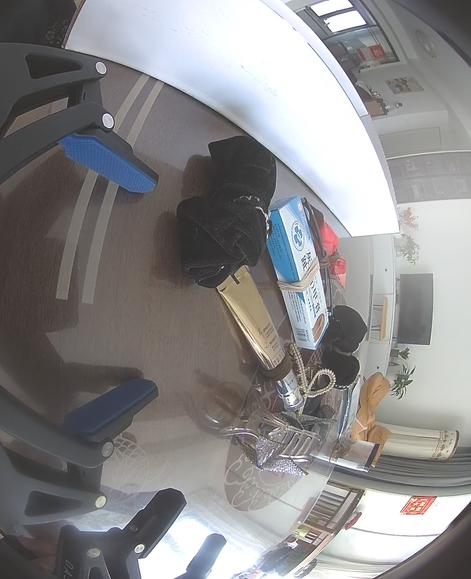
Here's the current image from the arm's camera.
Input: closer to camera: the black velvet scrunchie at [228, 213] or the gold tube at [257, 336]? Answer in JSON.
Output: {"value": "black velvet scrunchie"}
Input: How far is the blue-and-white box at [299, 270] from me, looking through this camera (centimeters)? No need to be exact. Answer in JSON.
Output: {"value_cm": 17}
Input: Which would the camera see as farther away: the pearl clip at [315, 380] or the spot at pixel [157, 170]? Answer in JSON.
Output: {"value": "pearl clip at [315, 380]"}
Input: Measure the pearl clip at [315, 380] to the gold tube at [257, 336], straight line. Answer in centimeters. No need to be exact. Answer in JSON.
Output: {"value_cm": 11}
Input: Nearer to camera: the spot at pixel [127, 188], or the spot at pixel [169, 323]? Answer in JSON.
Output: {"value": "spot at pixel [127, 188]"}
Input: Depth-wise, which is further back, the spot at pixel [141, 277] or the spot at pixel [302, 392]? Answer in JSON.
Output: {"value": "spot at pixel [302, 392]"}
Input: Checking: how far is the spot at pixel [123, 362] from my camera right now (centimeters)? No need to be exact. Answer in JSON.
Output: {"value_cm": 11}
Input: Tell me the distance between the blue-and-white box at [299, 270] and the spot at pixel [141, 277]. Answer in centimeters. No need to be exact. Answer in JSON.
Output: {"value_cm": 12}
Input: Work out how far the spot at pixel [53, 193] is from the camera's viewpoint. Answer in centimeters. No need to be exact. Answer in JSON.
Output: {"value_cm": 8}
